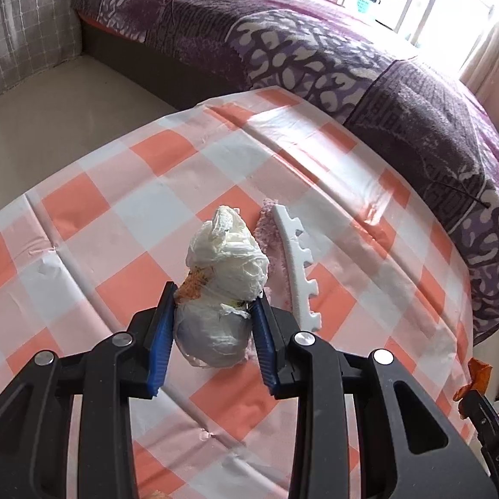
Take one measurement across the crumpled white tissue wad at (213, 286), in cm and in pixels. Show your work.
Real span ≈ 3.0 cm
Endpoints: (185, 279), (255, 298)
Apparent span = √((255 − 185)² + (298 − 279)²) = 73 px
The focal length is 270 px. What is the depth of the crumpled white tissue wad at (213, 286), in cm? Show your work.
Distance = focal length × real span / apparent span = 270 × 3.0 / 73 = 11.1 cm
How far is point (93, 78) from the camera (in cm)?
80.2
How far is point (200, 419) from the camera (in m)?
0.16
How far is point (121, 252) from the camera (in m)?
0.22
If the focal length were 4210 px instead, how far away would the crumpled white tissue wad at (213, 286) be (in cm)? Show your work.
Distance = focal length × real span / apparent span = 4210 × 3.0 / 73 = 173.0 cm
